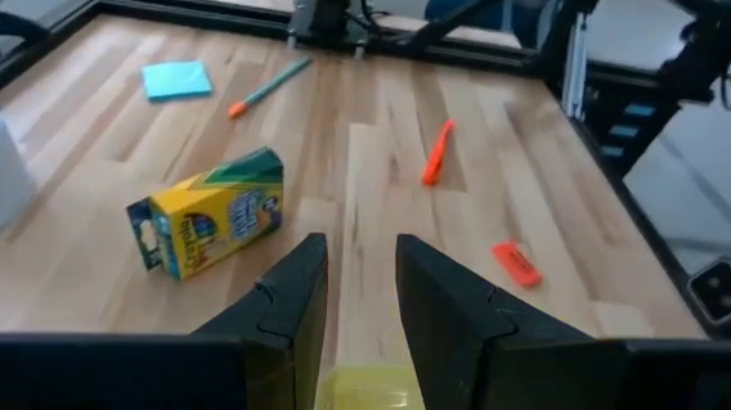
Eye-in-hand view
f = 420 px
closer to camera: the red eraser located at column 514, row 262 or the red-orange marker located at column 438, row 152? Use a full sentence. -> Between the red eraser located at column 514, row 262 and the red-orange marker located at column 438, row 152, the lens is nearest to the red eraser.
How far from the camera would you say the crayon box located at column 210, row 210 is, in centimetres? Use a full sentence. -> The crayon box located at column 210, row 210 appears at a camera distance of 30.6 cm.
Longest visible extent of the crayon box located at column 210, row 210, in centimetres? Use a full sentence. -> The maximum extent of the crayon box located at column 210, row 210 is roughly 12.1 cm.
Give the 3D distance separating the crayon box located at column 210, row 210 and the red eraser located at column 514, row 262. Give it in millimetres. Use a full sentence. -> The Euclidean distance from the crayon box located at column 210, row 210 to the red eraser located at column 514, row 262 measures 274 mm.
